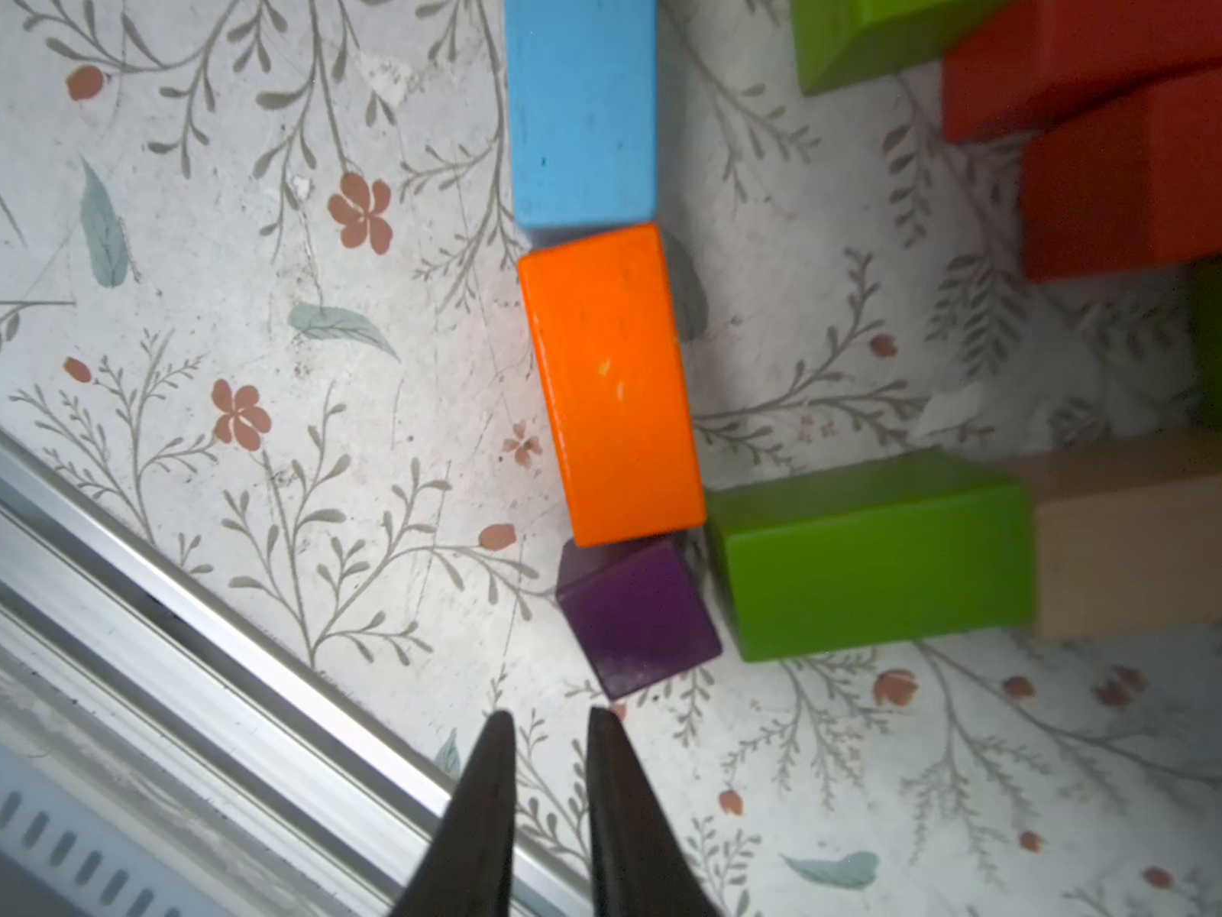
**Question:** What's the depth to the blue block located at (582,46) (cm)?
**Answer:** It's 9.6 cm away.

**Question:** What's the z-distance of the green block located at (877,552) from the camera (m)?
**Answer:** Roughly 0.108 m.

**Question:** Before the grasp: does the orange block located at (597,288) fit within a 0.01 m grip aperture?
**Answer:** No

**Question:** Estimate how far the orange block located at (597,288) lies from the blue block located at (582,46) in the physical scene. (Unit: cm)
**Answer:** The distance is about 4.1 cm.

